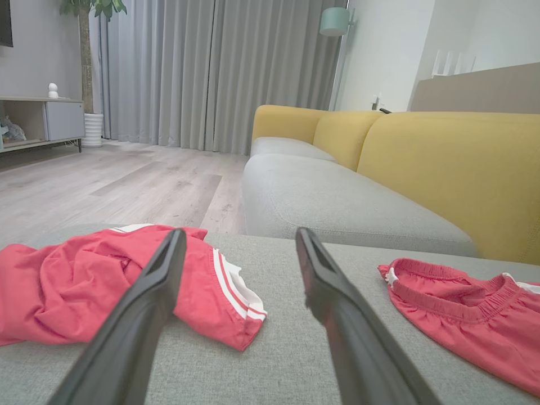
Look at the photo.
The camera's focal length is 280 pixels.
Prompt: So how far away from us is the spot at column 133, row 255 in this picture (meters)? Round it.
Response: 0.26 meters

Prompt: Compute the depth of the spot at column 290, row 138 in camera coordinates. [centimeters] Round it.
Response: 293 centimeters

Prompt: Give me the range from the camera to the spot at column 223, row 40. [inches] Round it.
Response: 132 inches

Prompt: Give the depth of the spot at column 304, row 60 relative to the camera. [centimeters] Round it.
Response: 350 centimeters

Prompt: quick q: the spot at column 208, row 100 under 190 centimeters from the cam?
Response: no

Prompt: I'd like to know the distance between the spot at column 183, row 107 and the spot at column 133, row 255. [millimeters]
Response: 3651 millimeters

